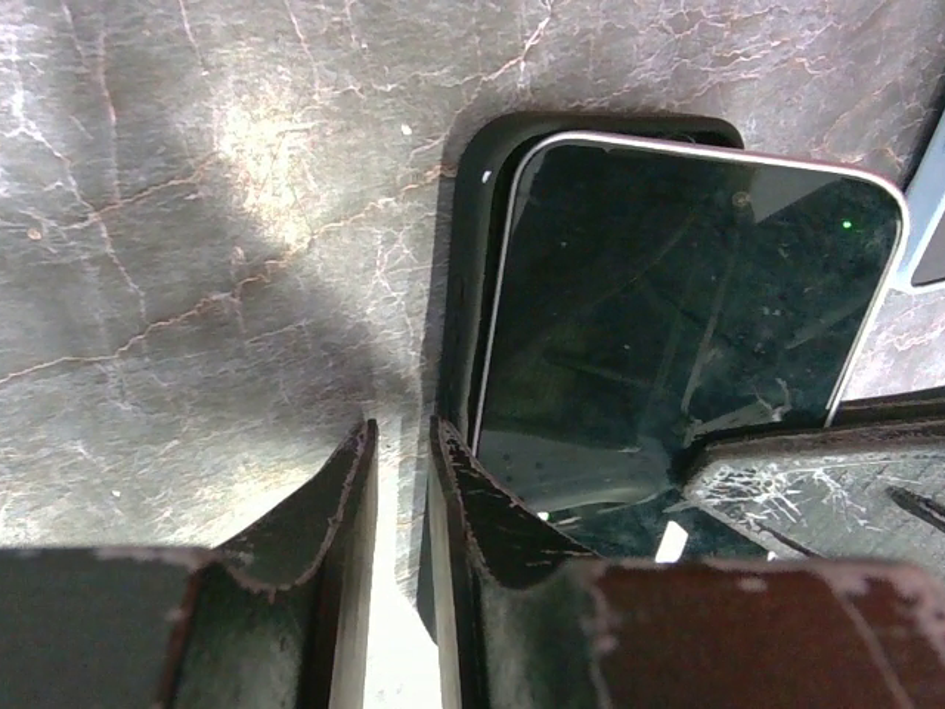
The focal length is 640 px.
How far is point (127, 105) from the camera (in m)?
0.100
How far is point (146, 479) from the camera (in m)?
0.130
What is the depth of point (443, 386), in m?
0.153
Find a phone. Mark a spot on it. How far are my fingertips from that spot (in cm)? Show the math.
Where the fingertips would meet: at (402, 436), depth ~ 14.9 cm
Phone: at (697, 259), depth ~ 12.7 cm
Ahead = object depth - fingertip depth = 12.7 - 14.9 = -2.2 cm
Right of the fingertips ~ 5.9 cm
Down from the fingertips ~ -3.8 cm
Straight-line distance = sqrt(ahead**2 + right**2 + down**2) = sqrt((-2.2)**2 + 5.9**2 + (-3.8)**2) = 7.4 cm
